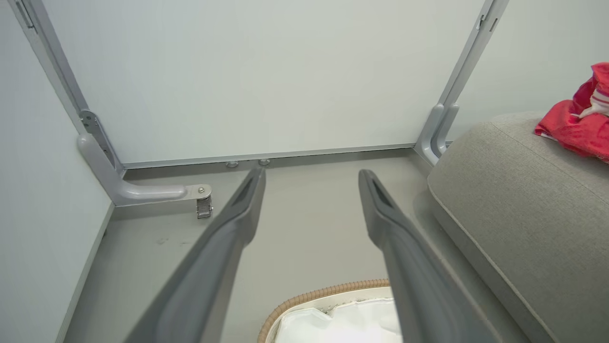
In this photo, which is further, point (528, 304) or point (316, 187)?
point (316, 187)

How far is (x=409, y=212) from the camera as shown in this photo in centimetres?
69.2

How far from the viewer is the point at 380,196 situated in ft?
0.286

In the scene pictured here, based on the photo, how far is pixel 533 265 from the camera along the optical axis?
0.386 metres

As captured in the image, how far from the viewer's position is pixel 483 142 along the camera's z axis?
47.7 cm

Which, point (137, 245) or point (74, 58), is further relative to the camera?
point (137, 245)

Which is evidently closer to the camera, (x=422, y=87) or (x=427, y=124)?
(x=422, y=87)

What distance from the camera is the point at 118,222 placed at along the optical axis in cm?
55.6

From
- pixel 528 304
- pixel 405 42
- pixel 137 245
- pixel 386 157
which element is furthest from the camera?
pixel 386 157

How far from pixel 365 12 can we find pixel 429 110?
40.4 cm

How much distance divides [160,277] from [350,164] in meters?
0.637

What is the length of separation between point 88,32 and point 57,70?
9.3cm

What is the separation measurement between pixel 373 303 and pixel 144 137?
2.038 feet

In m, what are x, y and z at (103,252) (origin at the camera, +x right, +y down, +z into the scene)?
(-0.449, 0.198, 0.499)

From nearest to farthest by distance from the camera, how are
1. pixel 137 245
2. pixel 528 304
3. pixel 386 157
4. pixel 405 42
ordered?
1. pixel 528 304
2. pixel 137 245
3. pixel 405 42
4. pixel 386 157

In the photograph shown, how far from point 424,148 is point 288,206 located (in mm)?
526

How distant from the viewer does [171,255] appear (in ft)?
1.692

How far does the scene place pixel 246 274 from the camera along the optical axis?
19.85 inches

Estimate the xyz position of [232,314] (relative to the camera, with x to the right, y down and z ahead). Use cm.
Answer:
(-13.9, 29.2, 44.2)

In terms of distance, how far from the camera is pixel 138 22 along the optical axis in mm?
416

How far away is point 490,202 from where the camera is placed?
17.79 inches

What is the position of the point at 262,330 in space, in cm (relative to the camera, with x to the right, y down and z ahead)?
(-5.6, 22.3, 30.4)

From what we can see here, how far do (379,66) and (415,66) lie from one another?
11.2 cm
